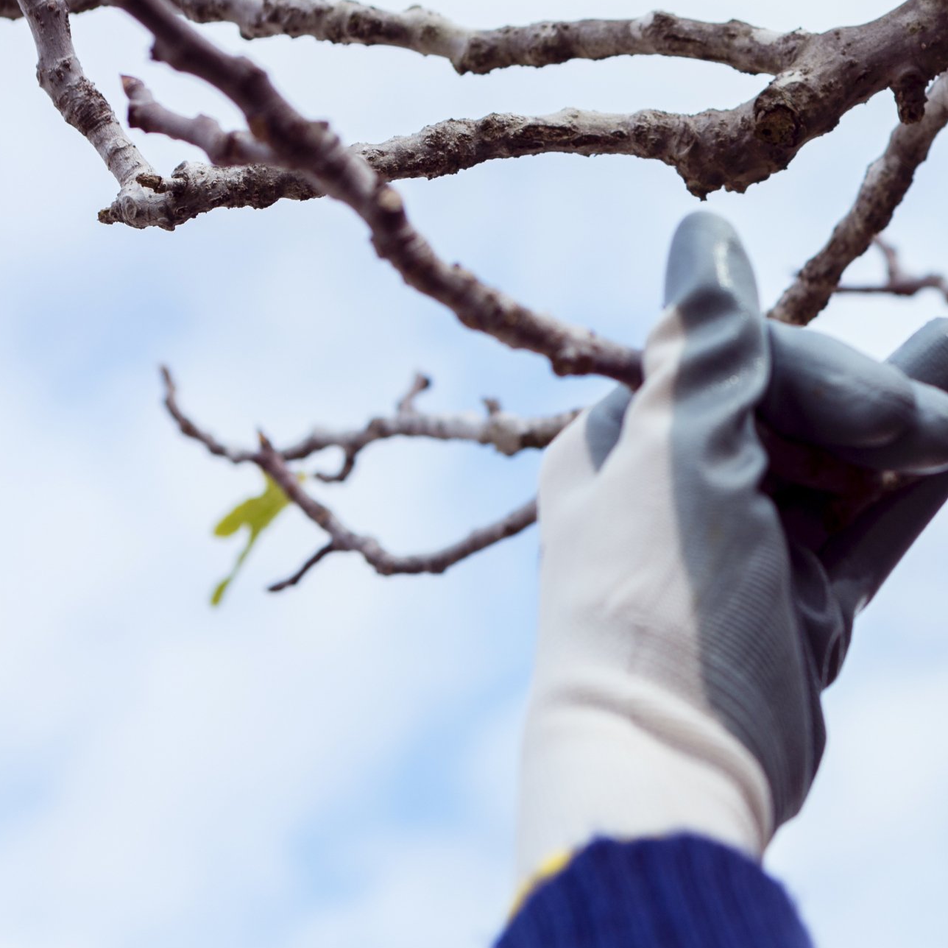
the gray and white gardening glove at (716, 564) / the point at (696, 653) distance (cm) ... 2
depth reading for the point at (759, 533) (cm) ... 48
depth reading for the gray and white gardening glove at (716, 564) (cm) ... 48
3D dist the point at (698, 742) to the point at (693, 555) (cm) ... 4
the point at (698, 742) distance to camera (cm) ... 47
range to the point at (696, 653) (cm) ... 48
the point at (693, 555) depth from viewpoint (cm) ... 48
